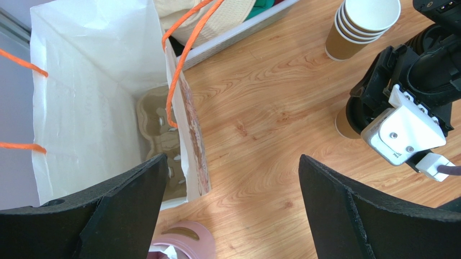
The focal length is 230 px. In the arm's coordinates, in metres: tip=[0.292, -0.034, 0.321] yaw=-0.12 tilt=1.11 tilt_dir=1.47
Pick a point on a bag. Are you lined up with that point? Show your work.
Bag: pixel (101, 58)
Where the gripper would land if it went straight down: (239, 178)
Offset right in the image ≈ -0.182 m
Offset up in the image ≈ 0.149 m
Image right, in the arm's axes = (cos(yaw), sin(yaw)) = (cos(-0.12), sin(-0.12)) = (0.993, -0.120)
Image up, in the arm's axes = (-sin(yaw), cos(yaw)) = (0.120, 0.993)
Move = offset right × image right + offset up × image up = -0.182 × (0.993, -0.120) + 0.149 × (0.120, 0.993) = (-0.163, 0.170) m
Target = tip + move = (0.292, -0.034) + (-0.163, 0.170) = (0.129, 0.136) m
Length of the move = √((-0.163)² + 0.170²) = 0.236 m
Lined up (within 0.02 m)? 0.236 ≥ 0.02, so no
